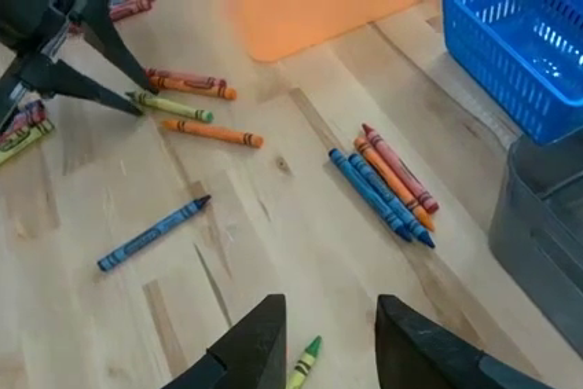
find the forward offset of the blue crayon at column 179, row 217 from the fingertips along the gripper's pointing direction
Measure in inches. Reply in plain English. The approach-axis offset between the TCP and the blue crayon at column 179, row 217 is 8.4 inches.
find the forward offset of the orange wax crayon at column 362, row 145 from the fingertips along the gripper's pointing direction
Measure in inches. Reply in plain English. The approach-axis offset between the TCP and the orange wax crayon at column 362, row 145 is 9.5 inches.
How far left/right must the TCP travel to sit in line with the blue crayon at column 179, row 217 in inches? Reply in plain English. Seen from the wrist camera, the blue crayon at column 179, row 217 is offset from the fingertips by 3.8 inches to the left.
Operator question: is the orange wax crayon at column 362, row 145 to the gripper's left in this view? no
